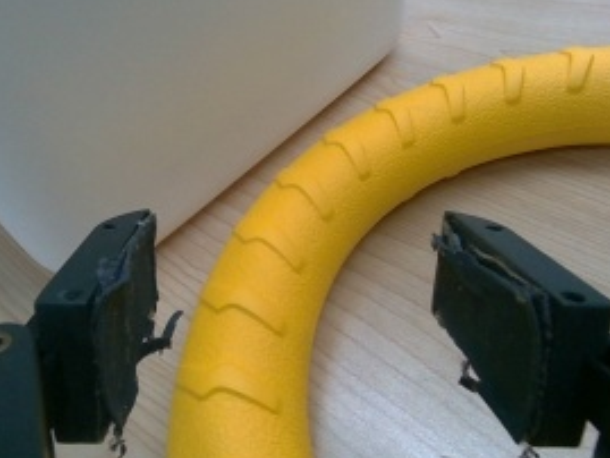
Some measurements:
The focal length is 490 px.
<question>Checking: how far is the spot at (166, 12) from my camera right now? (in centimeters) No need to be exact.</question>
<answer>16</answer>
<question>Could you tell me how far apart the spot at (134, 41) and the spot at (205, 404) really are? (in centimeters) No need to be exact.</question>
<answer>12</answer>
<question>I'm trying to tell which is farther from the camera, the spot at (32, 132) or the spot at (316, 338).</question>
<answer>spot at (316, 338)</answer>
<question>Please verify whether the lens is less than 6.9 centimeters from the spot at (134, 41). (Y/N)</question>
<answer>N</answer>
